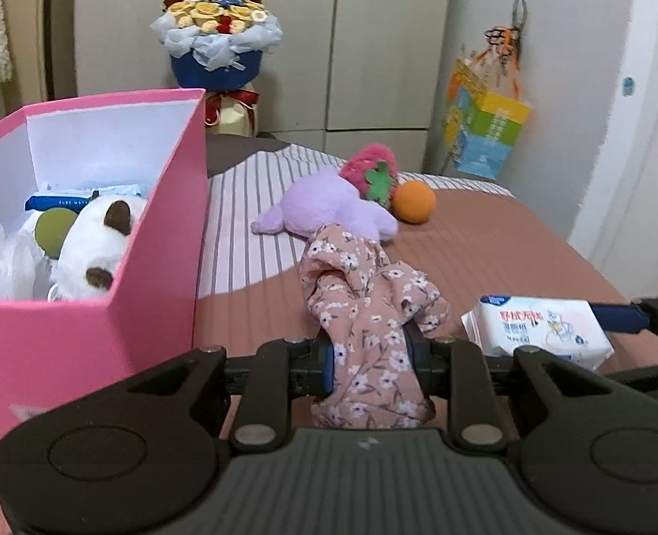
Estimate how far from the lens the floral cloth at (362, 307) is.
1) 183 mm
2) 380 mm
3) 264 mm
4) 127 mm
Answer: 4
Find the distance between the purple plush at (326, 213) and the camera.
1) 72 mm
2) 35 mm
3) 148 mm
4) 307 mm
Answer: 4
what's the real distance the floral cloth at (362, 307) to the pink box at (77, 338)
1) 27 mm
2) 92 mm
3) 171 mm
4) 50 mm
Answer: 2
